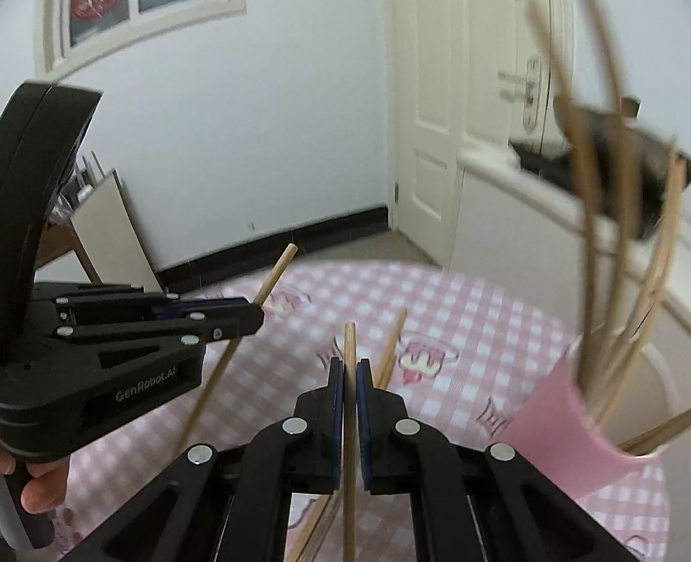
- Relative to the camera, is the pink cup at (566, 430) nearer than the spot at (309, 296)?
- Yes
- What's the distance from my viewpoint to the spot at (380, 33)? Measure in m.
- 1.132 metres
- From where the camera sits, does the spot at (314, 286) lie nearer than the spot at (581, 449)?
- No
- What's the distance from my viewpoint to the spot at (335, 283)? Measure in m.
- 0.329 metres
